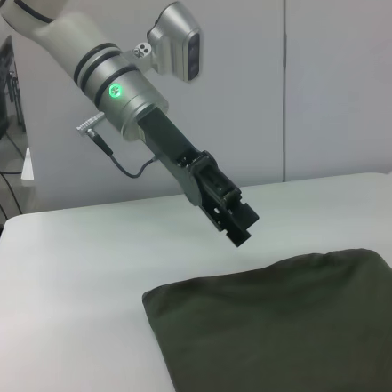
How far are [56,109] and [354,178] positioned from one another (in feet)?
1.562

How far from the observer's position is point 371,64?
82.9 cm

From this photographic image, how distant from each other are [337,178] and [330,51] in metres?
0.201

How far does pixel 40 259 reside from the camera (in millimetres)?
635

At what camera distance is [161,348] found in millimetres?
434

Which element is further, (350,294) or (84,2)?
(84,2)

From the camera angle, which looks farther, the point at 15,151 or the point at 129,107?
the point at 15,151

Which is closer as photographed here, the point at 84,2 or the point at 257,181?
the point at 84,2

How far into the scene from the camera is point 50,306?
20.60 inches

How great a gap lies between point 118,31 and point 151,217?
0.264 m

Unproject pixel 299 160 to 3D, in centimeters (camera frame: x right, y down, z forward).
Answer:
(16.6, -5.7, 87.3)

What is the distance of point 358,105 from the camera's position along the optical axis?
851mm

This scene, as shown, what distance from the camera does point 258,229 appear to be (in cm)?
68.2

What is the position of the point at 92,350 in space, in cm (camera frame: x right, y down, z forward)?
(-8.6, 12.8, 44.7)

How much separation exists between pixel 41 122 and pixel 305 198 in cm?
40.1

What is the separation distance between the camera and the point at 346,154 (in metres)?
0.881

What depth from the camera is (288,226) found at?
2.262 feet
